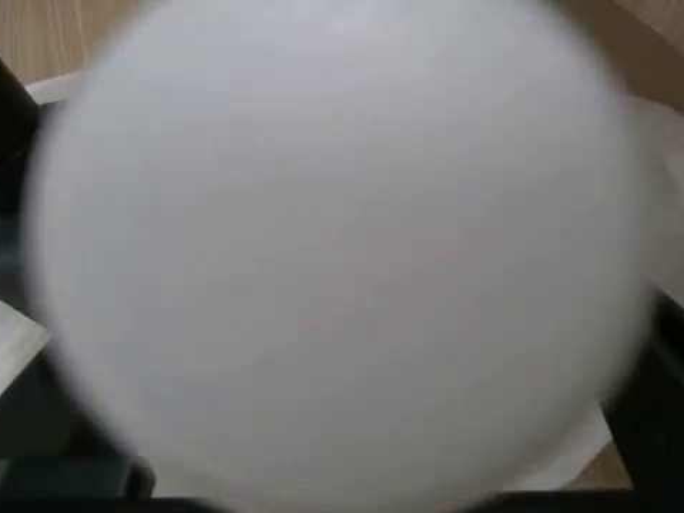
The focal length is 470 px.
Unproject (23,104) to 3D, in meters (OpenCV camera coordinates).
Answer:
(-0.081, -0.038, 0.113)

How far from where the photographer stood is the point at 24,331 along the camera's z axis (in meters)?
0.187

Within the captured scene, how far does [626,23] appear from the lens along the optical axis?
0.298m

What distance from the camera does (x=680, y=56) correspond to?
0.903 ft

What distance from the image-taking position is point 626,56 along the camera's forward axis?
297 millimetres

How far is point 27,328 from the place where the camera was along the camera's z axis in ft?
0.619

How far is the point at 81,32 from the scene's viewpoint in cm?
32.9

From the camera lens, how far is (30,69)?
307mm

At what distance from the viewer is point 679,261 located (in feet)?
0.462

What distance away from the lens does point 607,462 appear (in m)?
0.174
